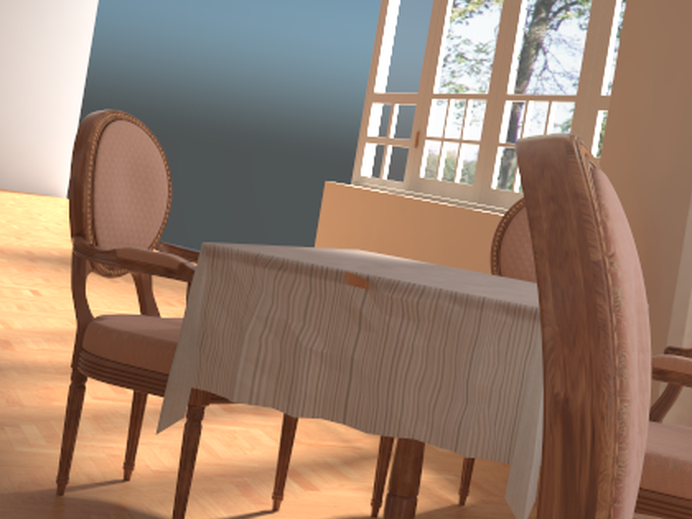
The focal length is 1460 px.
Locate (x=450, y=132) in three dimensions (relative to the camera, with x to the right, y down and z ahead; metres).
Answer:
(0.49, -0.60, 6.83)

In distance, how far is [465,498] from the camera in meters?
4.12

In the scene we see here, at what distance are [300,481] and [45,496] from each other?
2.74 feet

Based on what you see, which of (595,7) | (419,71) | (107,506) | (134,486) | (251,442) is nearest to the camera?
(107,506)

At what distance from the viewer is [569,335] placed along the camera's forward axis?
3.09ft

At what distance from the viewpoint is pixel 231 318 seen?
305 cm

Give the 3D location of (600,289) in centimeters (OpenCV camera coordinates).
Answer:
(17, 2, 95)

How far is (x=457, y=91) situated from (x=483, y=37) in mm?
321

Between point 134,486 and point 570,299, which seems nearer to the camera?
point 570,299

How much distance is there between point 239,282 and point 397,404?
433 millimetres

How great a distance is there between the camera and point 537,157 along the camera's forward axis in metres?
1.04

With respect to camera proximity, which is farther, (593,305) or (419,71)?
(419,71)

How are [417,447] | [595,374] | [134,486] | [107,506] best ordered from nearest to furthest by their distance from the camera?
[595,374] < [417,447] < [107,506] < [134,486]

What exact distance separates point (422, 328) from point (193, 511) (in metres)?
1.01

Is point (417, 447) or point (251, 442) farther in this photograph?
point (251, 442)

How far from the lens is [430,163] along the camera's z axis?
700cm

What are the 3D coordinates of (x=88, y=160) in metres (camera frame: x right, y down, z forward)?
(-0.61, -0.24, 3.48)

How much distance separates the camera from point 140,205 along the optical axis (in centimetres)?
368

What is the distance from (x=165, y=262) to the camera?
3295 mm

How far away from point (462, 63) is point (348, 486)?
314cm

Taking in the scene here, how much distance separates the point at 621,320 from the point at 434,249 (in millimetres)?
5461

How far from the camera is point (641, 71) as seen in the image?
4263mm

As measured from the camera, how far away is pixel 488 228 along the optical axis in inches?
234
